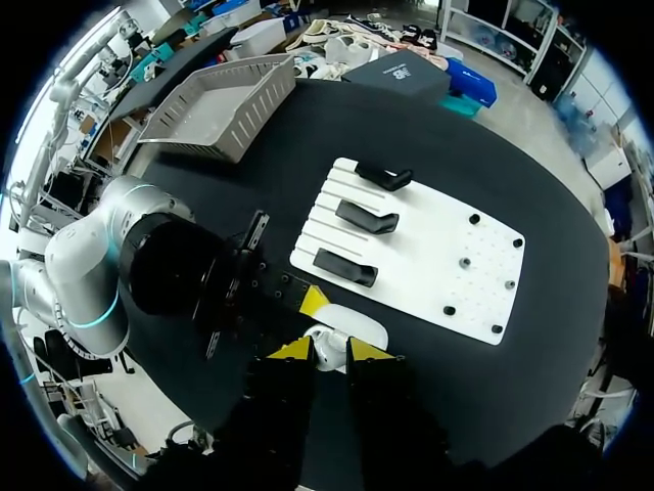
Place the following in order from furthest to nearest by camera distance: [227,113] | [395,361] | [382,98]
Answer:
[227,113]
[382,98]
[395,361]

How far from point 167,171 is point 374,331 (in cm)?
50.9

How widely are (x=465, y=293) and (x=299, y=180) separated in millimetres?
264

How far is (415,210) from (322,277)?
0.462 ft

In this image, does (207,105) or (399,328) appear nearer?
(399,328)

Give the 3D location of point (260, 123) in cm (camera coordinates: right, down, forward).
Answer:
(-12.4, -23.2, 30.7)

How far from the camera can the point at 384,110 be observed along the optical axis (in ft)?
0.958

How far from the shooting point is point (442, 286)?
0.750 feet

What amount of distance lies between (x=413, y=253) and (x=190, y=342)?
0.352 meters

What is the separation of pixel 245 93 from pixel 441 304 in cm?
54.9

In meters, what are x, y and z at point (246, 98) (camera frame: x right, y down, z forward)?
(-0.125, -0.234, 0.237)

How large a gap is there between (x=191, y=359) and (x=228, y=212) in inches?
9.70

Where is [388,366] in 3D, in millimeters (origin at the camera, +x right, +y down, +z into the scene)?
(25, 47, 82)

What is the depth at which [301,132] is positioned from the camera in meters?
0.304

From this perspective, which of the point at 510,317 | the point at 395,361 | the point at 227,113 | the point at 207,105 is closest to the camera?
the point at 395,361

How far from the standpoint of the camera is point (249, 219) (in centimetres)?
28.8

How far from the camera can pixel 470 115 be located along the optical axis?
29.48 inches

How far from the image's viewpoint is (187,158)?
342 mm

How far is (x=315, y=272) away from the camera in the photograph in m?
0.256

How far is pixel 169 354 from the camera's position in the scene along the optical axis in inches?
10.81

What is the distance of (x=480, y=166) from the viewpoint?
25.3 centimetres

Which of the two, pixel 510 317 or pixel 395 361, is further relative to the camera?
pixel 510 317

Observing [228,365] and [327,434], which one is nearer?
[327,434]
